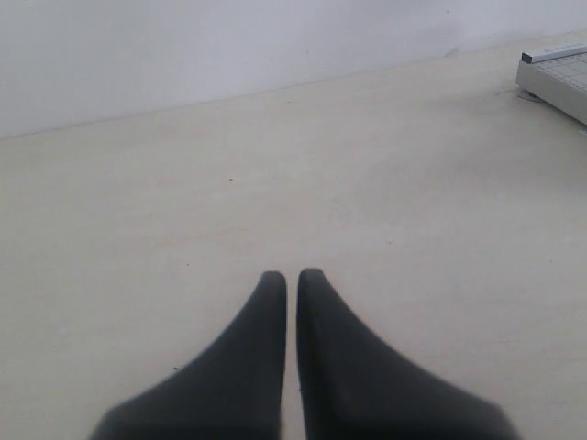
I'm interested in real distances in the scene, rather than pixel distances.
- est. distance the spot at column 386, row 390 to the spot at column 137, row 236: 398 mm
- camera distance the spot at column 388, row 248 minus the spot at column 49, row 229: -86 mm
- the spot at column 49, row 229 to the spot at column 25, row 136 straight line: 283 mm
